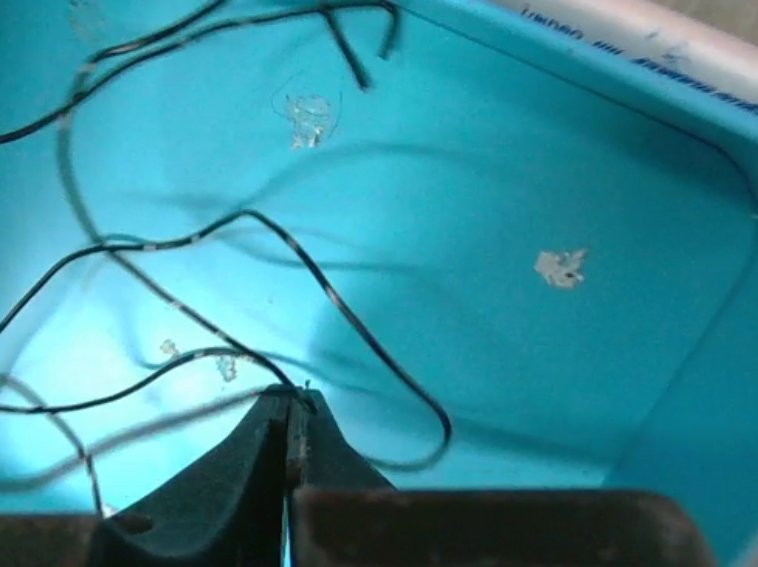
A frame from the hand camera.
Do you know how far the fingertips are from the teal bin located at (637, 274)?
80 mm
